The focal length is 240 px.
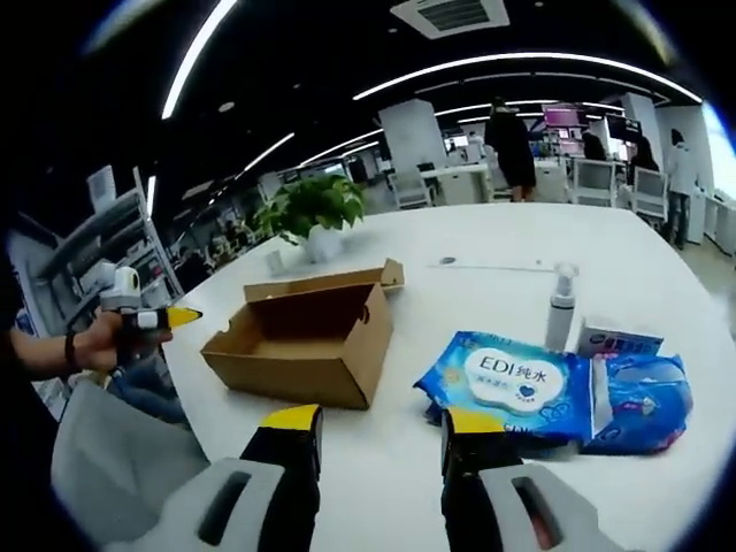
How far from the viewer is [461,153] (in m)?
4.681

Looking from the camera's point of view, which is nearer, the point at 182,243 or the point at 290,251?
the point at 290,251

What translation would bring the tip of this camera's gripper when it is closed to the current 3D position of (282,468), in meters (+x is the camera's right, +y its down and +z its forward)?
(-0.041, -0.001, -0.071)

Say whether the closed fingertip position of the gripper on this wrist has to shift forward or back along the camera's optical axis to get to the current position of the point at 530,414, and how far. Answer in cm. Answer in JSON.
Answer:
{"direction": "forward", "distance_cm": 3.8}

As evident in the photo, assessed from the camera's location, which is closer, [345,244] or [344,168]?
[345,244]

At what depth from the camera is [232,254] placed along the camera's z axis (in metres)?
5.194

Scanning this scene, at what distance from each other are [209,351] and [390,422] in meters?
0.327

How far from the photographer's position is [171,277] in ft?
5.156

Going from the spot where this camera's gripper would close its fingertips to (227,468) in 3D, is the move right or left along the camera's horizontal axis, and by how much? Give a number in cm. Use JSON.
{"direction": "left", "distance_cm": 5.9}

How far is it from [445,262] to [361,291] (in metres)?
0.270

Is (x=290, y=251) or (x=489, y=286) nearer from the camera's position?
(x=489, y=286)

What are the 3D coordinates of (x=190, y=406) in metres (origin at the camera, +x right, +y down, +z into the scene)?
(-0.376, 0.223, 0.337)

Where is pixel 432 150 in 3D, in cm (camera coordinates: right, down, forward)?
(128.9, -345.3, 497.2)

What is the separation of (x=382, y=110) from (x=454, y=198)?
12.466ft

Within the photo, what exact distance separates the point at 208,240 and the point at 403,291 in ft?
20.058

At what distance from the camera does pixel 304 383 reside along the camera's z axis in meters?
0.269

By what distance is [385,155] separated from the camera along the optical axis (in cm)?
544.9

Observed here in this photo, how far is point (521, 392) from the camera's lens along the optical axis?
187mm

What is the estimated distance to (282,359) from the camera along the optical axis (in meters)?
0.253

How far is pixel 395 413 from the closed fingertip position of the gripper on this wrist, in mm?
153

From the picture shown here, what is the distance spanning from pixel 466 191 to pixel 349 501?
3323mm

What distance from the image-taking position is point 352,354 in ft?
0.811

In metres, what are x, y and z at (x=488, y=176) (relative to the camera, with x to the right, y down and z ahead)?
(1.395, -1.509, 2.621)

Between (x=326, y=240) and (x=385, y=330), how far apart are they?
0.537 metres

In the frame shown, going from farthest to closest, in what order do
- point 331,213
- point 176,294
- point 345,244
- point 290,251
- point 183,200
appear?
point 183,200, point 176,294, point 290,251, point 345,244, point 331,213

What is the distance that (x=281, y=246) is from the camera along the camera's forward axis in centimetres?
136.4

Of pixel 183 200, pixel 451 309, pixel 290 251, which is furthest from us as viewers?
pixel 183 200
